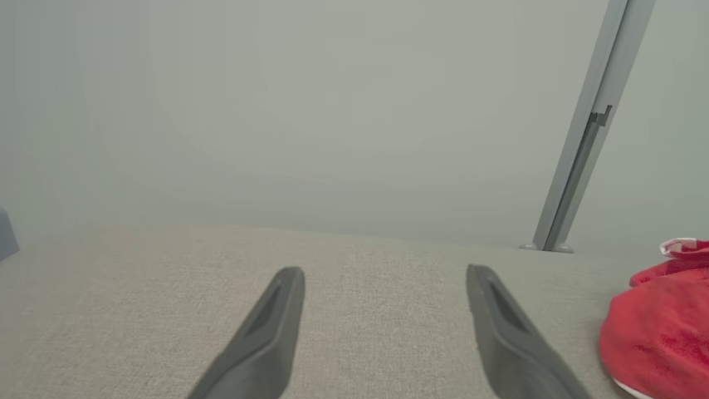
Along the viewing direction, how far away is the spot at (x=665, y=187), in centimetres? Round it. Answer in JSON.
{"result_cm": 68}
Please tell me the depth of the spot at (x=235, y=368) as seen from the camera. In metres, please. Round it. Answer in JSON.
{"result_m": 0.07}
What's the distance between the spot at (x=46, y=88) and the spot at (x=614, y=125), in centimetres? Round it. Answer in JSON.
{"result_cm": 88}
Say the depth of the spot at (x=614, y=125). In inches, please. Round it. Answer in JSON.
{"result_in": 26}
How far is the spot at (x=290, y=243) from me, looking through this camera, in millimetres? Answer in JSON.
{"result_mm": 411}
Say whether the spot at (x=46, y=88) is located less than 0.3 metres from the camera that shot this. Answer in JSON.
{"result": false}
